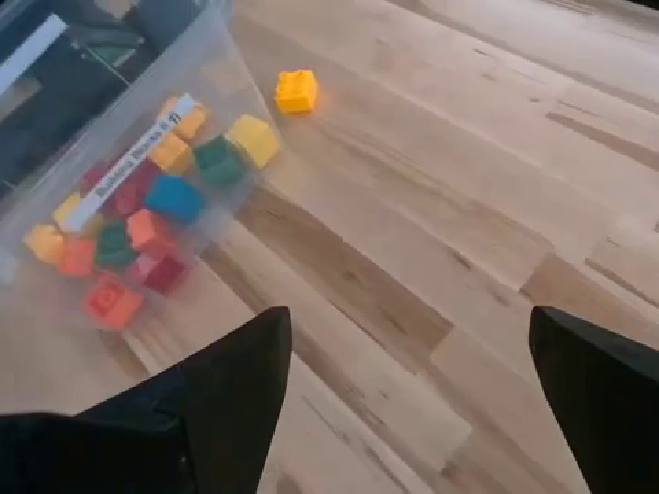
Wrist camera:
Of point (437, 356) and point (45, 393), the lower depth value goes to point (437, 356).
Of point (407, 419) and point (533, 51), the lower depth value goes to point (407, 419).
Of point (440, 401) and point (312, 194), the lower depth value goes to point (440, 401).
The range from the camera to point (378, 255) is 34 cm.
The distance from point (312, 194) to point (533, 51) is 23 cm.
